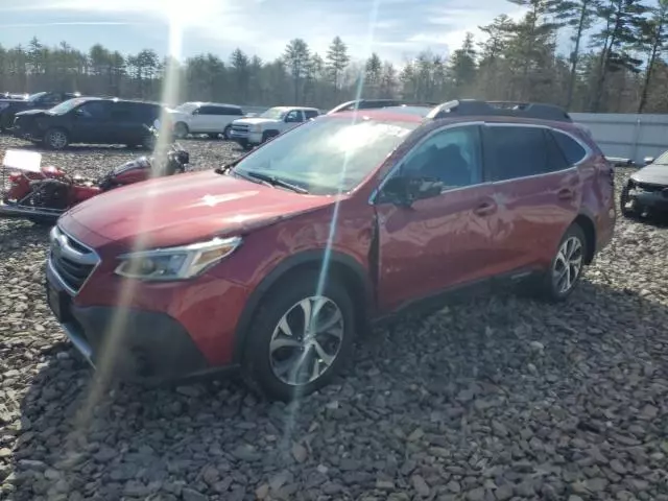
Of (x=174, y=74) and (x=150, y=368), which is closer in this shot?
(x=150, y=368)

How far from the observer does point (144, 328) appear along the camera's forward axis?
2.86 metres

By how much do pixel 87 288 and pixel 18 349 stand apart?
1385mm

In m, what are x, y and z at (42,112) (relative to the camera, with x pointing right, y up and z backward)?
(-8.95, 4.24, -17.33)

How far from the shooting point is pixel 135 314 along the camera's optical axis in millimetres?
2861

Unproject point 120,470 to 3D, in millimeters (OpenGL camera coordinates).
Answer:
(-1069, -1101, -2828)

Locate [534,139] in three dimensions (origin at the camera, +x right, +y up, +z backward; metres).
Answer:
(1.80, 1.00, -5.06)

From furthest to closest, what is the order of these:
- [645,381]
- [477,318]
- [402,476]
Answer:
[477,318]
[645,381]
[402,476]

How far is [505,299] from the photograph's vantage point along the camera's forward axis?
17.7 feet

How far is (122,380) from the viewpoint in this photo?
120 inches

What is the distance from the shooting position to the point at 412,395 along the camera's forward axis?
368 centimetres

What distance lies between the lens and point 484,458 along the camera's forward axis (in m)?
3.09

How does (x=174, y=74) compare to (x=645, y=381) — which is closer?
(x=645, y=381)

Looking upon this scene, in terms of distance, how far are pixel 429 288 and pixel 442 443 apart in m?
1.21

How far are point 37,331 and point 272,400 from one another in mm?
2039

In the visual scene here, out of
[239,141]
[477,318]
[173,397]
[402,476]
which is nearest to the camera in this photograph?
[402,476]

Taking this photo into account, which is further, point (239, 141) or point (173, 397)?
point (239, 141)

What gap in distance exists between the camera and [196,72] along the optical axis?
223 feet

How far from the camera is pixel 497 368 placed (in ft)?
13.4

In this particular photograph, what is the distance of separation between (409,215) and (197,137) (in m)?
26.2

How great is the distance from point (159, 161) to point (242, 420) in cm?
521

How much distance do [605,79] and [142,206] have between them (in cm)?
4504

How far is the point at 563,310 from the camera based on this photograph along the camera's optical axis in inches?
210
